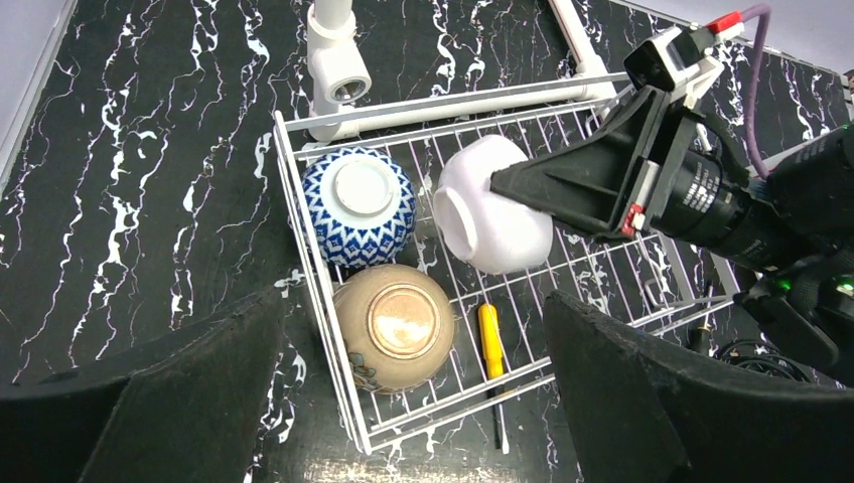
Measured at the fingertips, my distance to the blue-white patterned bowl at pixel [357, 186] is 22.4 centimetres.
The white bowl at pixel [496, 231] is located 16.1 centimetres from the end effector's fingertips.
